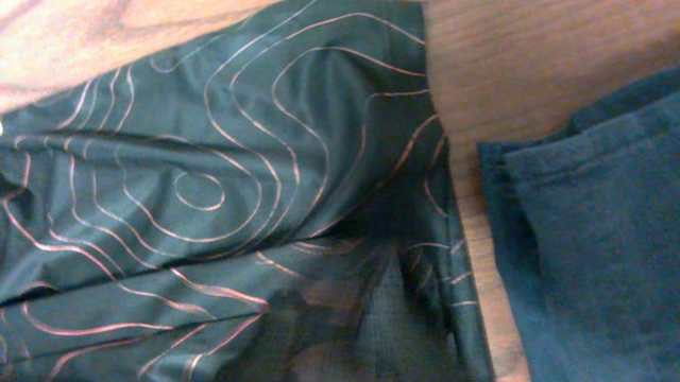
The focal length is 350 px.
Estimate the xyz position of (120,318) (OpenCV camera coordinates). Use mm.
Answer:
(-119, 72, 189)

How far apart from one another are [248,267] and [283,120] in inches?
3.08

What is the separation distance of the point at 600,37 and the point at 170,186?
227 millimetres

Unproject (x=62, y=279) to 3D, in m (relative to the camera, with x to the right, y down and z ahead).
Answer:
(-0.160, 0.053, 0.199)

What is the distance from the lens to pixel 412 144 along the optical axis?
0.166 m

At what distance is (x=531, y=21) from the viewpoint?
0.164 meters

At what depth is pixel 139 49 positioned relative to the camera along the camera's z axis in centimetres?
20.4

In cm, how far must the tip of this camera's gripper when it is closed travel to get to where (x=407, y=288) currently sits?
7.1

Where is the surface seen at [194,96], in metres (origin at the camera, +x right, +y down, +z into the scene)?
(-0.080, -0.053, 0.193)

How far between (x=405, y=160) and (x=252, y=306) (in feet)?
0.345

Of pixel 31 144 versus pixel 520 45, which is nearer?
pixel 520 45

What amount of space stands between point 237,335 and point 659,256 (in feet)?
0.582

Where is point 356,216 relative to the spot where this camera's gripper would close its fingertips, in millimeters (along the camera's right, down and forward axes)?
(10, -22, 73)

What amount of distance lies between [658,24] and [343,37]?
14.3 centimetres

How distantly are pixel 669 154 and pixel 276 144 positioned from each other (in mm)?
160

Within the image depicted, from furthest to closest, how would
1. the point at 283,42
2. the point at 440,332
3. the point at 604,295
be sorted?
1. the point at 283,42
2. the point at 440,332
3. the point at 604,295

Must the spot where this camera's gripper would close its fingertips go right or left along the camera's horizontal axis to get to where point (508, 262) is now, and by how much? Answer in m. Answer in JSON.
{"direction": "right", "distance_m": 0.067}

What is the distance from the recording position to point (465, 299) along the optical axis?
15.5 centimetres

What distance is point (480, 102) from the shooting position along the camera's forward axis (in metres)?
0.166

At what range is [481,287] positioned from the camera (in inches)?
6.32

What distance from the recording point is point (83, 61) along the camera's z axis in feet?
0.692

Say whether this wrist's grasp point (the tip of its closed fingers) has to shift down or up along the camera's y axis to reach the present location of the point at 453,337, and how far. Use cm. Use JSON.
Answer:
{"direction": "down", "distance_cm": 3.2}

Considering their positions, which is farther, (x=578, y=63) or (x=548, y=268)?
(x=578, y=63)

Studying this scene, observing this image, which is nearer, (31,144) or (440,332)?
(440,332)

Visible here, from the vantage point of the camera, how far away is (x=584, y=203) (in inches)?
4.64

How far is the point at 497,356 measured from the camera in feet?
0.517

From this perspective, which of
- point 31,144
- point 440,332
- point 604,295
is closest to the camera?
point 604,295
